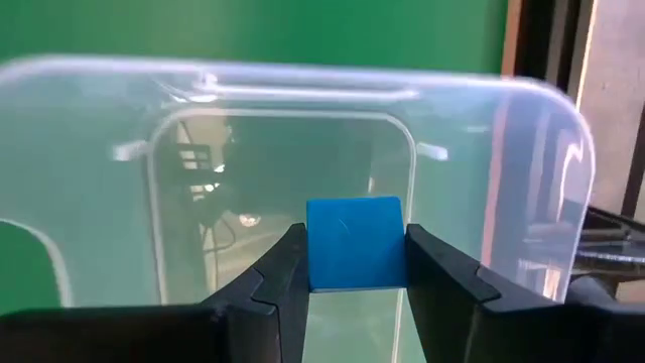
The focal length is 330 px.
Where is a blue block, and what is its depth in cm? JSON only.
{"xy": [355, 226], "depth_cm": 9.4}
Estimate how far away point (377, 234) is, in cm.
9.4
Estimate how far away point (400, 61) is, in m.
0.154
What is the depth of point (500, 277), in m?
0.069
